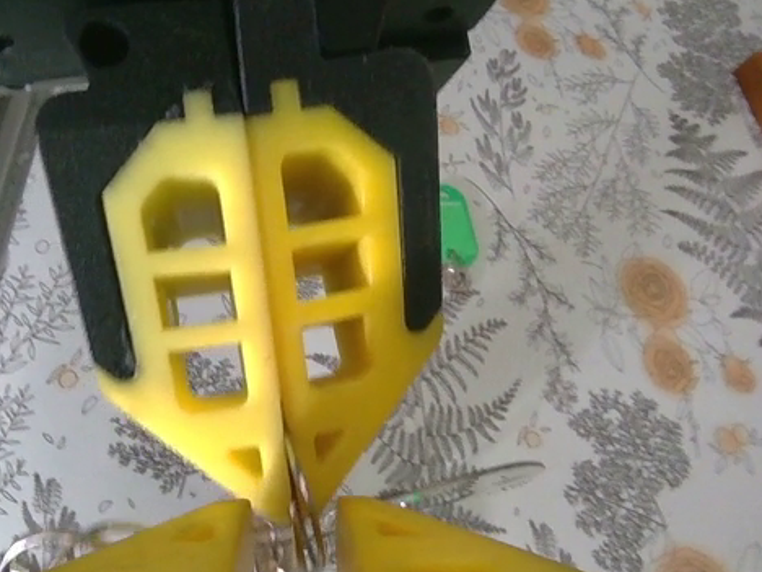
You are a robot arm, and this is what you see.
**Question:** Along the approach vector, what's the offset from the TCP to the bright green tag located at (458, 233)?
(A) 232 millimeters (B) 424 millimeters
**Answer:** (A)

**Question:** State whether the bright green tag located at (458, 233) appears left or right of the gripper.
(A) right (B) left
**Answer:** (A)

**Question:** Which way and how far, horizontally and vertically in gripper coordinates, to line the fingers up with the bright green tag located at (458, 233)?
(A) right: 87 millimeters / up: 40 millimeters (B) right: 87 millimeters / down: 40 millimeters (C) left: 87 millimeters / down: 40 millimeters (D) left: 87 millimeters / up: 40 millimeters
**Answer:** (B)

